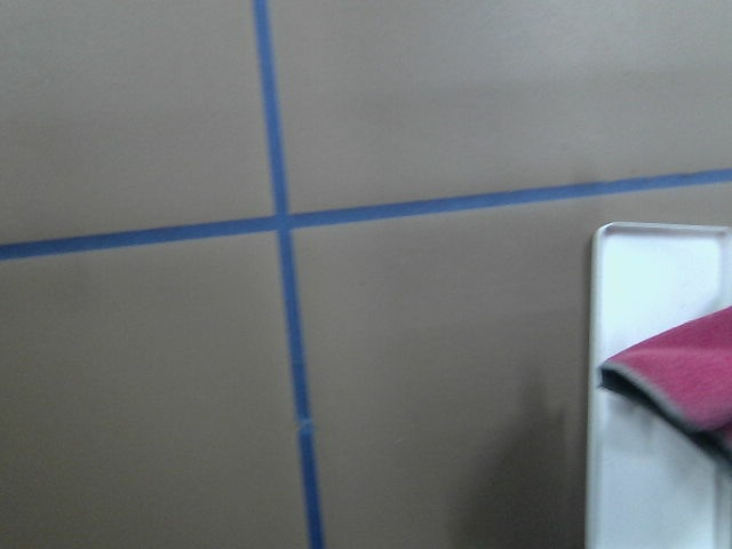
range to the spot at 562,127 = 38.1 centimeters
the spot at 235,530 distance from viewpoint = 34.5 centimeters
distance the spot at 431,399 to the spot at 663,68 = 29.7 centimeters
the spot at 87,492 z-depth = 33.4 centimeters
the spot at 663,68 range from camera = 39.2 centimeters
the spot at 431,399 depth estimate = 36.3 centimeters
